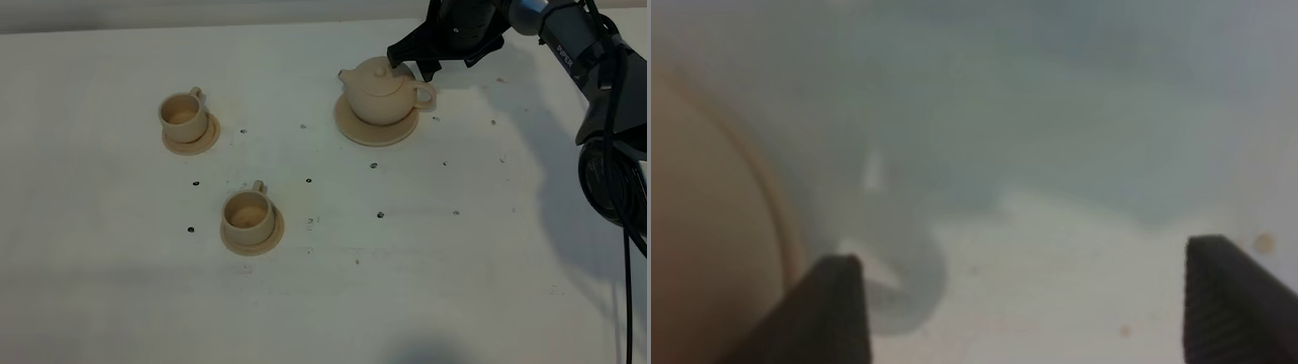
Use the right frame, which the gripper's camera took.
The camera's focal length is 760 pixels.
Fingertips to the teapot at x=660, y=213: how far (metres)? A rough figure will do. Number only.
0.08
